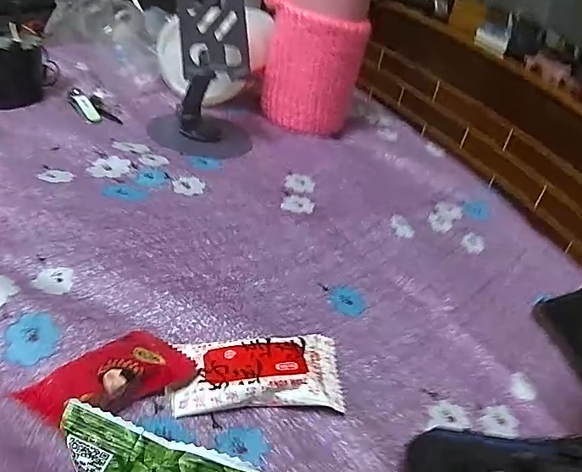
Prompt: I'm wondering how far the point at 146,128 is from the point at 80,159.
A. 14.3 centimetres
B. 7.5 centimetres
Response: B

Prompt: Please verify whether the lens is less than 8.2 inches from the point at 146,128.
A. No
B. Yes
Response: A

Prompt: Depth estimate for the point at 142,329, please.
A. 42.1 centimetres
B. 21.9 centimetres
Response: B

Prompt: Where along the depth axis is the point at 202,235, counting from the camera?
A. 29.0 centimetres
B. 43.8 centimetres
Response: A

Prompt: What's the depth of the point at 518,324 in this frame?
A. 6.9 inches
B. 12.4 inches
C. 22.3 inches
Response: B

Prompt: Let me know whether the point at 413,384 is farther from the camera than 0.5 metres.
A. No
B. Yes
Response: A

